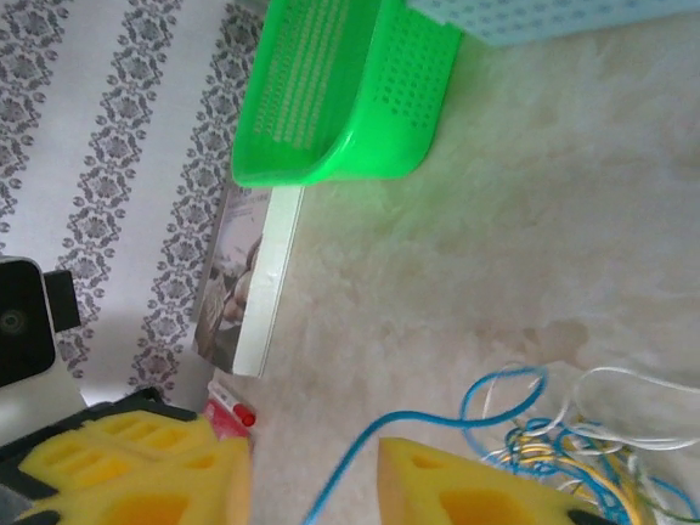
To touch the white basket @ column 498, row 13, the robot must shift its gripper 119 mm right, 94 mm up and 274 mm forward.
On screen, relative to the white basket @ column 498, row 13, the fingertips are lower.
